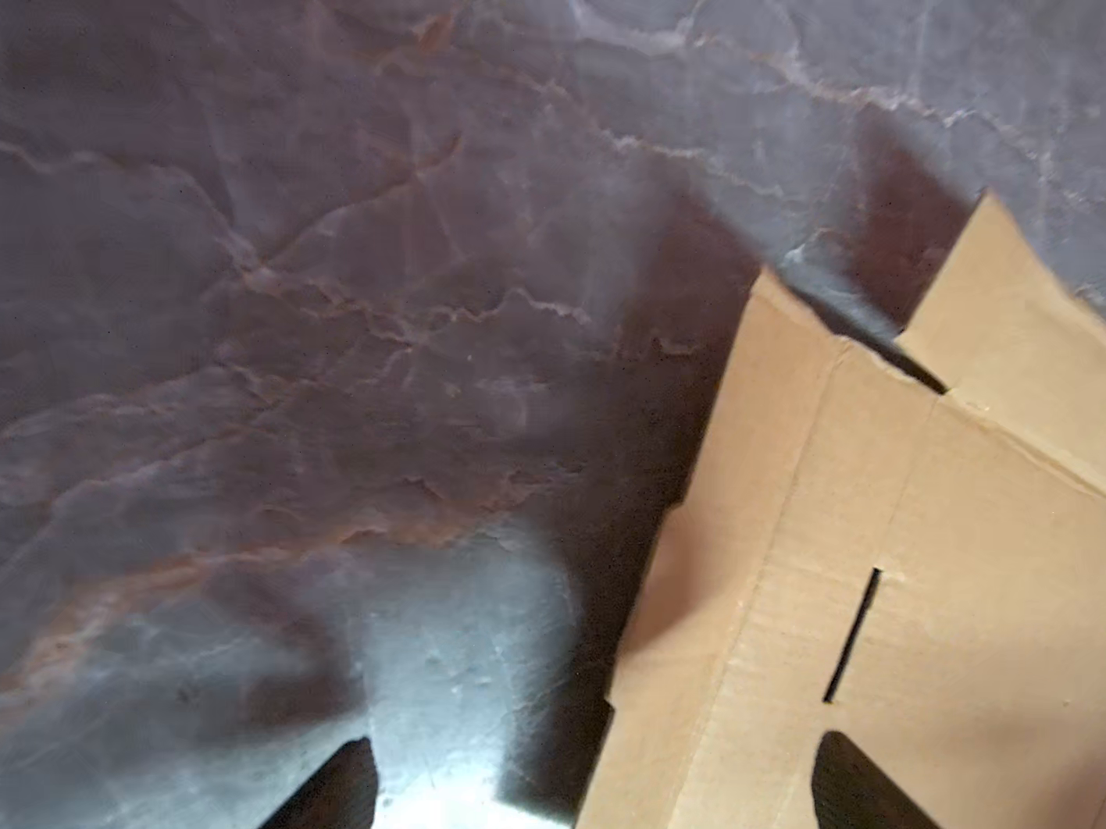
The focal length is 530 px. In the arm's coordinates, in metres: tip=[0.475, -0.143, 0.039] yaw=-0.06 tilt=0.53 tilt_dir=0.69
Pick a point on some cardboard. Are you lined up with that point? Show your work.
Cardboard: pixel (987, 568)
Going straight down, the gripper lands at: (535, 684)
Error right in the picture ≈ 0.152 m
Error up in the picture ≈ 0.009 m
Picture right, in the arm's axes = (cos(yaw), sin(yaw)) = (cos(-0.06), sin(-0.06)) = (0.998, -0.060)
Picture up, in the arm's axes = (-sin(yaw), cos(yaw)) = (0.060, 0.998)
Move = error right · picture right + error up · picture up = 0.152 · (0.998, -0.060) + 0.009 · (0.060, 0.998) = (0.152, 0.000) m
Goal = tip + move = (0.475, -0.143) + (0.152, 0.000) = (0.627, -0.143) m
Length of the move = √(0.152² + 0.000²) = 0.152 m
Lined up (within 0.02 m)? 0.152 ≥ 0.02, so no
